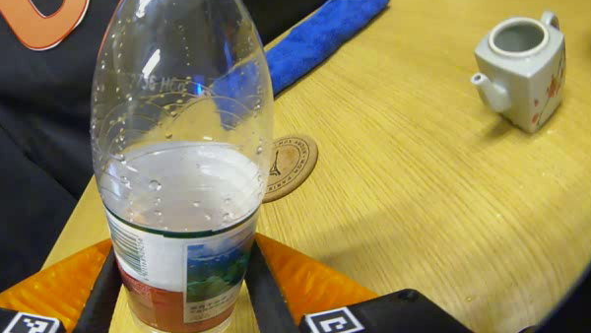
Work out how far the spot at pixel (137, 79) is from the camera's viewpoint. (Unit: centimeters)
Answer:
7.2 cm.
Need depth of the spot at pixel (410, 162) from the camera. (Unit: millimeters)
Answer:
247 mm.
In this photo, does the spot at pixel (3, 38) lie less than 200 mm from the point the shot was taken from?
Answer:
No.
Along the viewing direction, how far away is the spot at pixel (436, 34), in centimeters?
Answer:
34.1 cm.
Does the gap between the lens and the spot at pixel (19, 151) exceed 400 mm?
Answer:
Yes.
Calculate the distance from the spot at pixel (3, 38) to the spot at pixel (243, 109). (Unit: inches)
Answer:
32.4 in.
